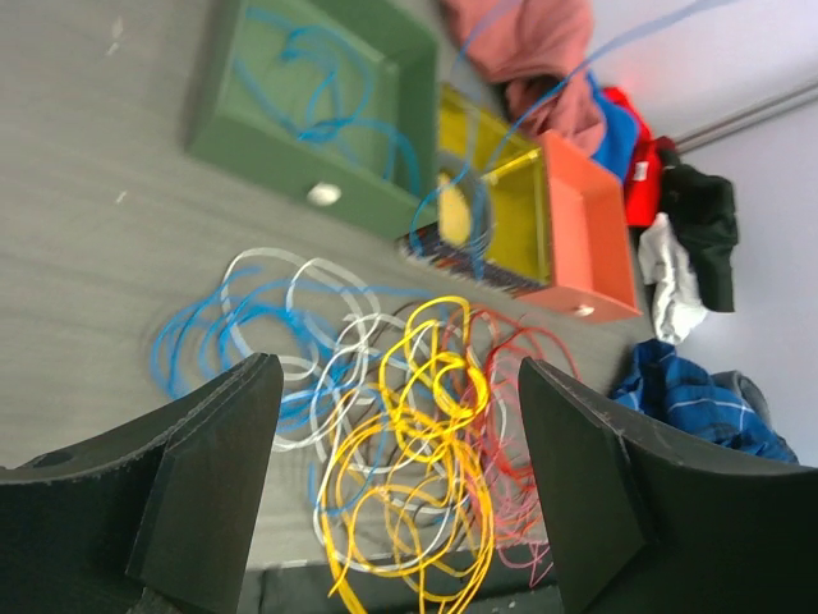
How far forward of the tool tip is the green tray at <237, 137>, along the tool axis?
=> about 206 mm
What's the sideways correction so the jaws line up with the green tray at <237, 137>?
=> left: 105 mm
